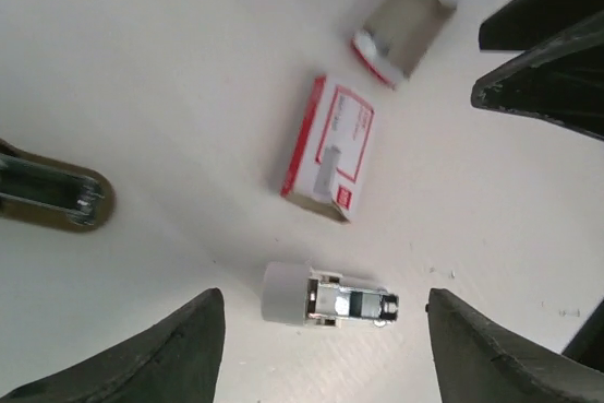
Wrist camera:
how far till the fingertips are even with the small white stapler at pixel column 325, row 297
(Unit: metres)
About 0.041 m.
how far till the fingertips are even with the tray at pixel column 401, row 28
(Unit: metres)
About 0.190 m.
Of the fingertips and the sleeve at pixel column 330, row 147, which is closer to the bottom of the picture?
The fingertips.
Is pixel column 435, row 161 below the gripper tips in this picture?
Nope.
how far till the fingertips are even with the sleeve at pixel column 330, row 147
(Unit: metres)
About 0.104 m.
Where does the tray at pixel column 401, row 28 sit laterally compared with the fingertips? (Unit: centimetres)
4.3 cm to the right.
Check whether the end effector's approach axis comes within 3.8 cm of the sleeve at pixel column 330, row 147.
Yep.
